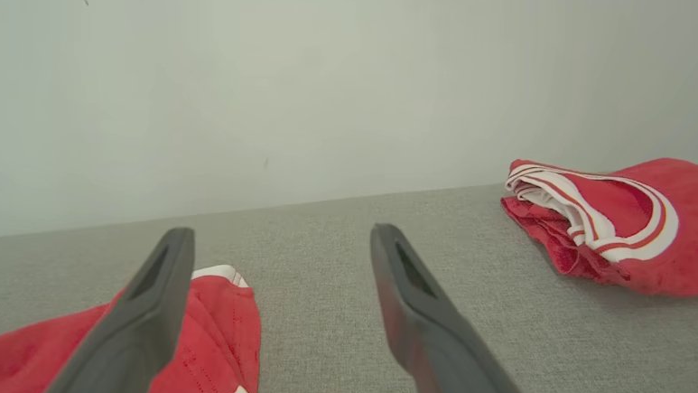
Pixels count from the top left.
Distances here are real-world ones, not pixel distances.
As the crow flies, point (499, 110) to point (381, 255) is 52.2 cm.
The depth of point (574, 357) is 24.0 cm.
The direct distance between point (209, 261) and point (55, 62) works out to 41.3 cm.
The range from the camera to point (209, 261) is 35.9 cm.
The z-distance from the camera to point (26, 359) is 22.2 cm.
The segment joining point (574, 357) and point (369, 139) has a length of 40.0 cm.
